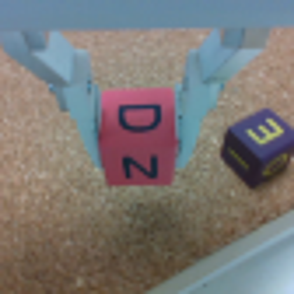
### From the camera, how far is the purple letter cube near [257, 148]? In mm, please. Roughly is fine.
That's 236 mm.

